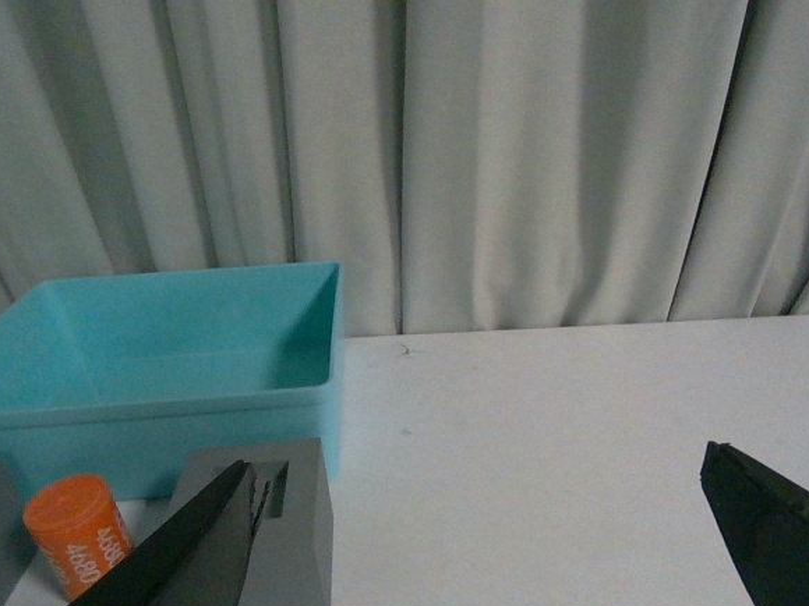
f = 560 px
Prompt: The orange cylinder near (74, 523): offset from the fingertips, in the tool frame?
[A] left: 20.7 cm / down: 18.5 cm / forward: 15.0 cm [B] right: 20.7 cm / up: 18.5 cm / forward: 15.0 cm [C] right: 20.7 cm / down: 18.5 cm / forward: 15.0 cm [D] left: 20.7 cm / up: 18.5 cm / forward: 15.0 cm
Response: [A]

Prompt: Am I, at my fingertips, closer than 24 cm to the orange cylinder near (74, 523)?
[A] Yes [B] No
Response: [B]

